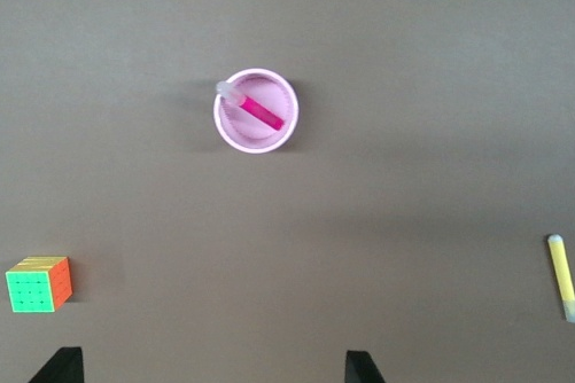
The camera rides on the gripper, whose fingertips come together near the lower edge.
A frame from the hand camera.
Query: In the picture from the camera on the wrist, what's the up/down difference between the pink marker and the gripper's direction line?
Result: 0.159m up.
